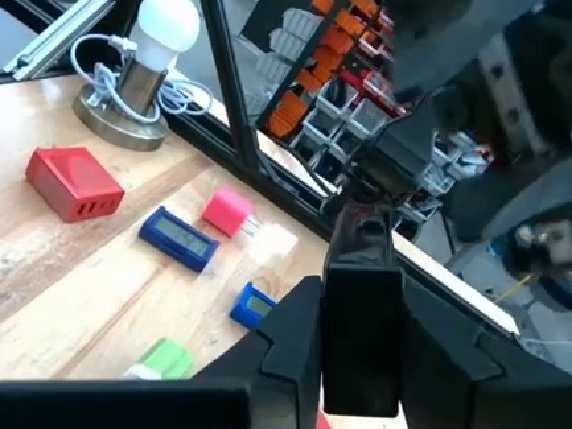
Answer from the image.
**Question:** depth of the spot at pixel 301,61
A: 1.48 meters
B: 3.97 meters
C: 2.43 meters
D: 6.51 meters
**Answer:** C: 2.43 meters

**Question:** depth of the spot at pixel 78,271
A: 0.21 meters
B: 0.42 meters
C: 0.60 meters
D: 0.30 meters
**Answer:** D: 0.30 meters

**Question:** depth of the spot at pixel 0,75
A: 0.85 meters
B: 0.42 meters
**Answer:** B: 0.42 meters

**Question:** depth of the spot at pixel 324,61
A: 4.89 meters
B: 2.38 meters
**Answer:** B: 2.38 meters

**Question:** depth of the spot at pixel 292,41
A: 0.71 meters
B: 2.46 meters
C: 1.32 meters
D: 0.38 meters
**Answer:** B: 2.46 meters

